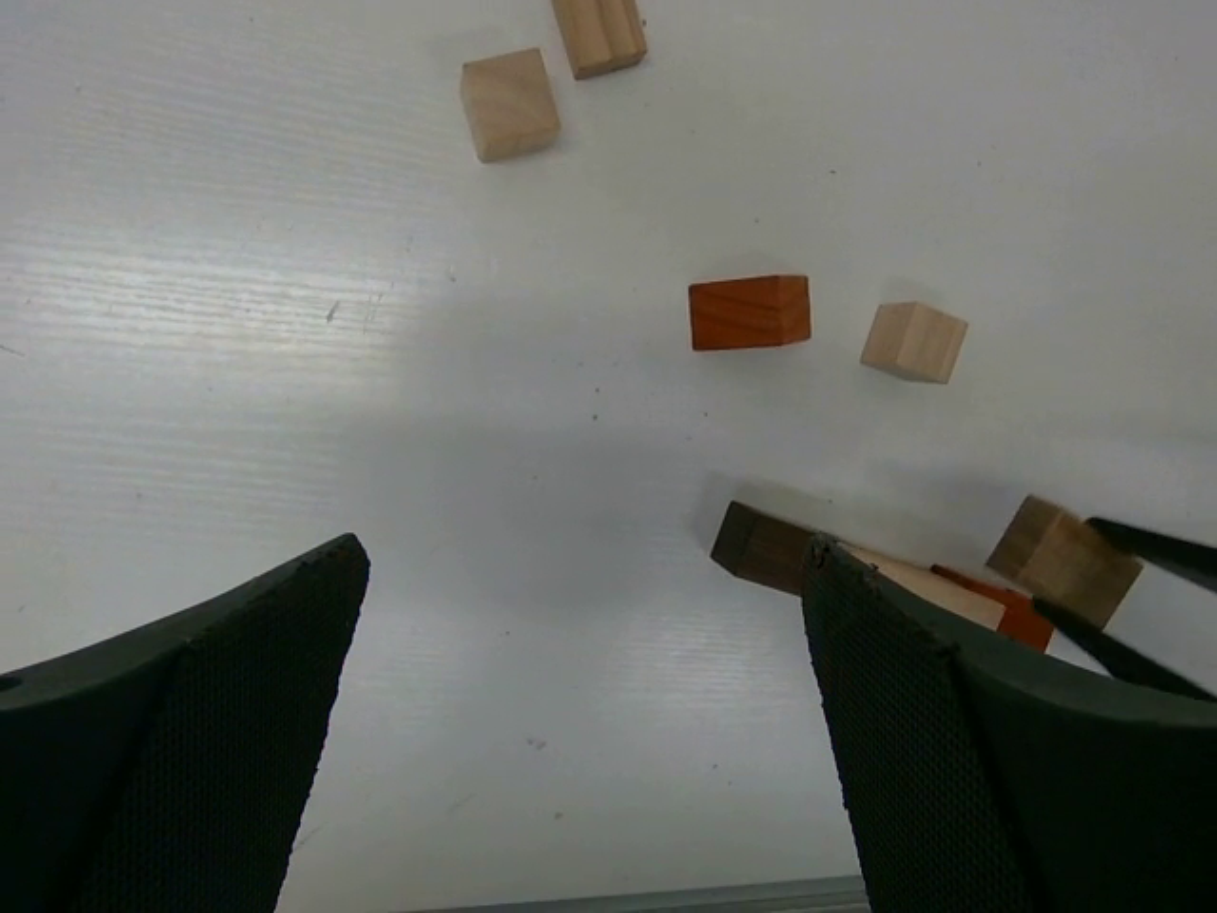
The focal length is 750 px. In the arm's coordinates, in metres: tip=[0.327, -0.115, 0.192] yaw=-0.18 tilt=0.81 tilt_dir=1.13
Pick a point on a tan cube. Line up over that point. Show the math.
Tan cube: at (915, 341)
Where the gripper would land: (487, 456)
Gap right in the image ≈ 0.185 m
Gap up in the image ≈ 0.051 m
Image right, in the arm's axes = (cos(yaw), sin(yaw)) = (cos(-0.18), sin(-0.18)) = (0.984, -0.179)
Image up, in the arm's axes = (-sin(yaw), cos(yaw)) = (0.179, 0.984)
Move = gap right · image right + gap up · image up = 0.185 · (0.984, -0.179) + 0.051 · (0.179, 0.984) = (0.191, 0.017) m
Goal = tip + move = (0.327, -0.115) + (0.191, 0.017) = (0.518, -0.098) m
Length of the move = √(0.191² + 0.017²) = 0.192 m
Lined up before the move (within 0.02 m)? 0.192 ≥ 0.02, so no
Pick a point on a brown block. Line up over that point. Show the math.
Brown block: at (757, 312)
Where the gripper would land: (487, 456)
Gap right in the image ≈ 0.112 m
Gap up in the image ≈ 0.062 m
Image right, in the arm's axes = (cos(yaw), sin(yaw)) = (cos(-0.18), sin(-0.18)) = (0.984, -0.179)
Image up, in the arm's axes = (-sin(yaw), cos(yaw)) = (0.179, 0.984)
Move = gap right · image right + gap up · image up = 0.112 · (0.984, -0.179) + 0.062 · (0.179, 0.984) = (0.121, 0.041) m
Goal = tip + move = (0.327, -0.115) + (0.121, 0.041) = (0.448, -0.074) m
Length of the move = √(0.121² + 0.041²) = 0.128 m
Lined up before the move (within 0.02 m)? 0.128 ≥ 0.02, so no
